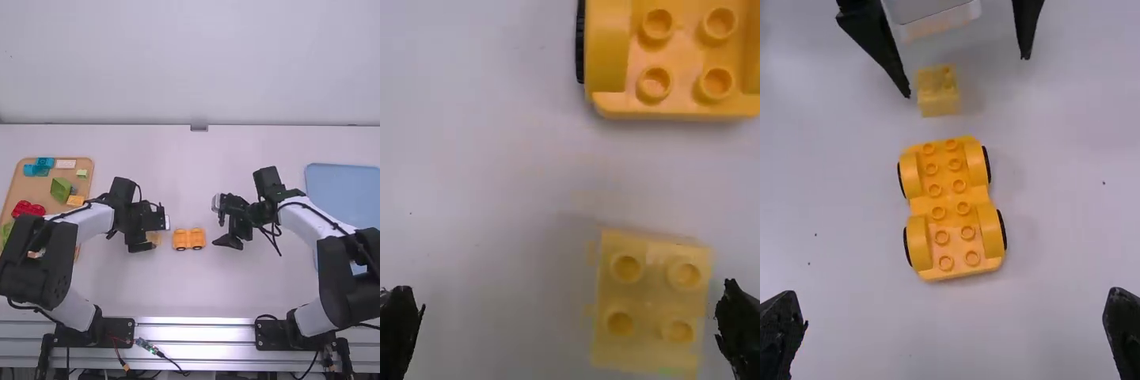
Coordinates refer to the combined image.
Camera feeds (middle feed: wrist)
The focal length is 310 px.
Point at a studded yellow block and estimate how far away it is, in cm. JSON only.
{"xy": [650, 304], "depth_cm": 8.9}
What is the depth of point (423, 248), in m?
0.12
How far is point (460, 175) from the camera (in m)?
0.12
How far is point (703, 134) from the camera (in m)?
0.11
